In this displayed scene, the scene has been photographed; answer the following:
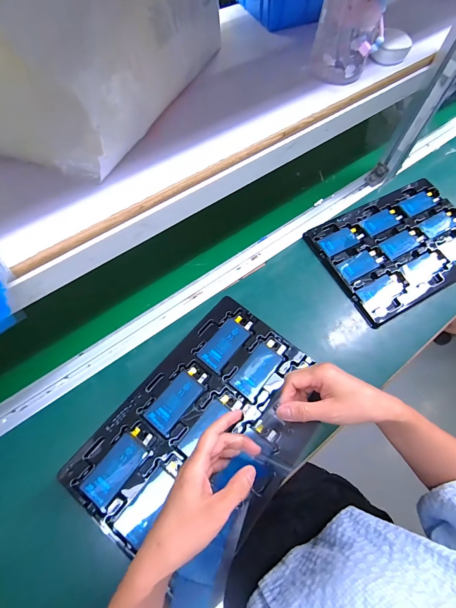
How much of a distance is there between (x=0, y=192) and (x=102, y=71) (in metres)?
0.172

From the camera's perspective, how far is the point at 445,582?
242 mm

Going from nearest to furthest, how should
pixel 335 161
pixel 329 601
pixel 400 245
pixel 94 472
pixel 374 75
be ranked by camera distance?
pixel 329 601 → pixel 94 472 → pixel 374 75 → pixel 400 245 → pixel 335 161

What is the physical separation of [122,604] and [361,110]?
65.0 cm

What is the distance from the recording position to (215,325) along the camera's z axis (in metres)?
0.484

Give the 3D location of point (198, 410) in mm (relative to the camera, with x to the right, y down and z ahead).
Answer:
(-40, 149, 434)

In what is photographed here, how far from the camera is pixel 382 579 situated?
0.835 feet

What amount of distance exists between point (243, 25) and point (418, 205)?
1.548 ft

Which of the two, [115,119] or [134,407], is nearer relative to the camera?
[115,119]

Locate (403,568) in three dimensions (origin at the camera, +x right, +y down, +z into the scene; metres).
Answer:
(0.157, 0.235, 0.265)

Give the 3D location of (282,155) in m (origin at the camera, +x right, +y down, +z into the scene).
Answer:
(0.079, -0.210, 0.427)

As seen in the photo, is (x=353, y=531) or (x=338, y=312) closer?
(x=353, y=531)

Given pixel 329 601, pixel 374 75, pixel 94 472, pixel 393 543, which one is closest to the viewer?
pixel 329 601

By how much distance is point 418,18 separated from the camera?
23.63 inches

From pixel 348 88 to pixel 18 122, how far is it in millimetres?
424

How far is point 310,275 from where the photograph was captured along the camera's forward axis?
57.9 cm

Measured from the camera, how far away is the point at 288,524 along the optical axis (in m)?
0.461

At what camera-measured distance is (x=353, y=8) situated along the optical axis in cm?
35.9

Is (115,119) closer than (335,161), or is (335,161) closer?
(115,119)

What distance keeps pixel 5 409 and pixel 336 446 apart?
55.5cm

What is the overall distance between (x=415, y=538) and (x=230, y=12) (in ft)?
2.550

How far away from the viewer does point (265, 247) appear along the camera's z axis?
59.9cm

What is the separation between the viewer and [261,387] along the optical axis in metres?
0.447
